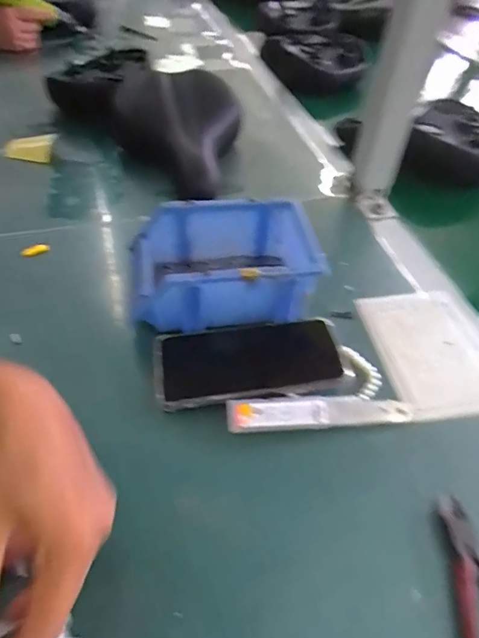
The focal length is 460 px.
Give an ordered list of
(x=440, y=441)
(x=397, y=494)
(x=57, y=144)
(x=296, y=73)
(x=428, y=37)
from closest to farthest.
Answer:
(x=397, y=494) → (x=440, y=441) → (x=428, y=37) → (x=57, y=144) → (x=296, y=73)

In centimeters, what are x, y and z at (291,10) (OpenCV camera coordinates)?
(14.5, -85.6, 128.3)

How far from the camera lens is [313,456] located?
14.87 inches

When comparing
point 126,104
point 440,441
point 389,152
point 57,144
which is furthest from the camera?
point 126,104

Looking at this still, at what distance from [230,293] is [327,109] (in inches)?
29.09

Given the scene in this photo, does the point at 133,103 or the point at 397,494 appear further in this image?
the point at 133,103

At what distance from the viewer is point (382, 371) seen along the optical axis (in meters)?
0.43

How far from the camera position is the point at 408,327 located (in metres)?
0.47

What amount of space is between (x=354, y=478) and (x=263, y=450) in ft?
0.24

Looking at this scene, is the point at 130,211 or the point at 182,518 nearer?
the point at 182,518

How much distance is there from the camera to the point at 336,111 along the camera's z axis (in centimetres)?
98.6

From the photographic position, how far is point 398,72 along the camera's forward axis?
51.6 centimetres

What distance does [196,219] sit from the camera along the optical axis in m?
0.48

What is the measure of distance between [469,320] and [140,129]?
656mm

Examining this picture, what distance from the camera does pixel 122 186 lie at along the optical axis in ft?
2.17

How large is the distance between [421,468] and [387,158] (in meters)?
0.39

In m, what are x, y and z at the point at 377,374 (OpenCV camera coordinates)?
(0.127, 0.051, 0.423)

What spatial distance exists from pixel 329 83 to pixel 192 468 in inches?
34.31

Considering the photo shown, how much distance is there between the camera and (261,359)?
450 mm

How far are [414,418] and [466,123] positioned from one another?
0.57 meters

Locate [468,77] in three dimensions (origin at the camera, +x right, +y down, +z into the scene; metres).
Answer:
(0.910, -0.960, 1.837)

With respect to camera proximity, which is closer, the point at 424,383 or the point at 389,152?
the point at 424,383

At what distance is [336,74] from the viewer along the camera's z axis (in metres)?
0.95
